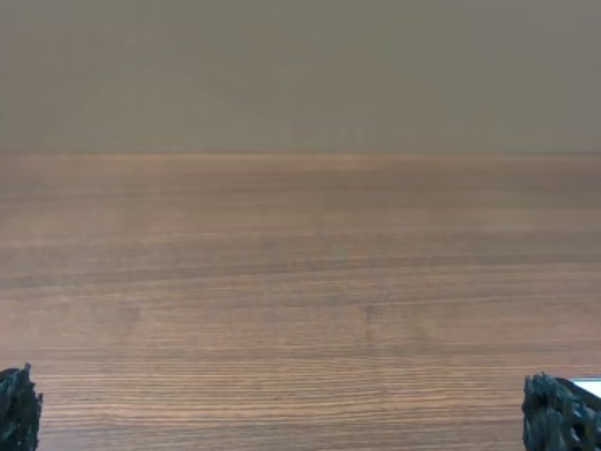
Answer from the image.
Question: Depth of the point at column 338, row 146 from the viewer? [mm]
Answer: 637 mm.

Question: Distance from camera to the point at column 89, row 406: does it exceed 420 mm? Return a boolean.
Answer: False

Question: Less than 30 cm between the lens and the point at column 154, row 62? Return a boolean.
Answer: False

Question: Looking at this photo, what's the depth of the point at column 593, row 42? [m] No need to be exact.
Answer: 0.59 m.

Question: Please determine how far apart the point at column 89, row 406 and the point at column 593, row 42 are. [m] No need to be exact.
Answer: 0.62 m.

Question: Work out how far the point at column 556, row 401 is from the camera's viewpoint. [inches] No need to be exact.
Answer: 4 in.

